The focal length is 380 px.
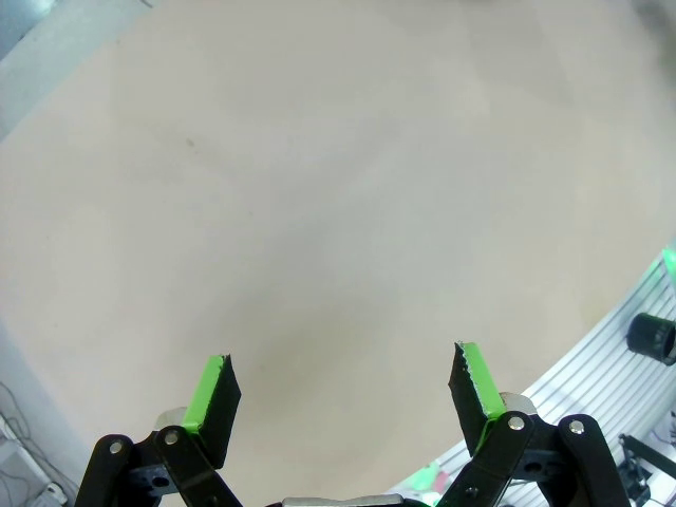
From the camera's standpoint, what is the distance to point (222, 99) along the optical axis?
13.54 inches

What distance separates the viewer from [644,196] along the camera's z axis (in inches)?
15.76

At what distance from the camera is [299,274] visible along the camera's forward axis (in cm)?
36.5

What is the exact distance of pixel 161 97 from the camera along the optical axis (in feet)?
1.11

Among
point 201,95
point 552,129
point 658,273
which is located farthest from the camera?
point 658,273

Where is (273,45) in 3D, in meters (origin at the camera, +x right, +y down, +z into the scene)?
(-0.066, -0.217, 0.344)

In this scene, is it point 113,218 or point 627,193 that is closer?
point 113,218

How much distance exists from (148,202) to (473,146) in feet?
1.10

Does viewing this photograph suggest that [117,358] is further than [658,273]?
No

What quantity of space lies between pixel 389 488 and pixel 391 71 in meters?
0.47

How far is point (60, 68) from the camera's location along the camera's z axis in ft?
1.05

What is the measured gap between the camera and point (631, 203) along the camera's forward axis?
0.40m

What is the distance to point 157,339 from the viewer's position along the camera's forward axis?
357 mm

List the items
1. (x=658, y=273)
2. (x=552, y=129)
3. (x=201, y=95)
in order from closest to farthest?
(x=201, y=95)
(x=552, y=129)
(x=658, y=273)

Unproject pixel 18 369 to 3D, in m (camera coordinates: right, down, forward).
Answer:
(-0.395, 0.136, 0.341)

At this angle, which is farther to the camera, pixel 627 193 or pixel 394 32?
pixel 627 193

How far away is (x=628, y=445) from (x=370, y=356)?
2.366 ft

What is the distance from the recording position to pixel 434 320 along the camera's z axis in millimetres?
382

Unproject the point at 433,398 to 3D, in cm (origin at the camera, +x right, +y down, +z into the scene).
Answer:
(10.4, 15.2, 39.0)

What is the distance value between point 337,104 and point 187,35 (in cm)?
18.0

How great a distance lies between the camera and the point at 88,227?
0.34 m

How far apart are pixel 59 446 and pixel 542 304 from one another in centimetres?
61.9

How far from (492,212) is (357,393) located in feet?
0.77
